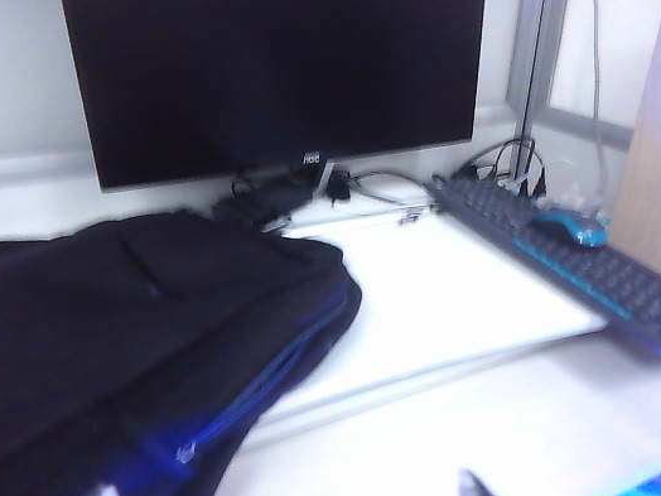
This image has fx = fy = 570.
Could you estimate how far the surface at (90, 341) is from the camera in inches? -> 17 in
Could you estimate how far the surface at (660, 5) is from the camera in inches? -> 32 in
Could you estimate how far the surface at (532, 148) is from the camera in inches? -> 39 in
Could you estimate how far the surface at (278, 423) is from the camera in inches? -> 19 in
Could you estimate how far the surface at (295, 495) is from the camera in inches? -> 18 in
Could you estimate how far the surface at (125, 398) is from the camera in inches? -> 15 in
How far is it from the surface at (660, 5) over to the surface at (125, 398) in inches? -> 34 in
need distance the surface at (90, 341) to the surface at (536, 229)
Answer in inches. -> 22 in
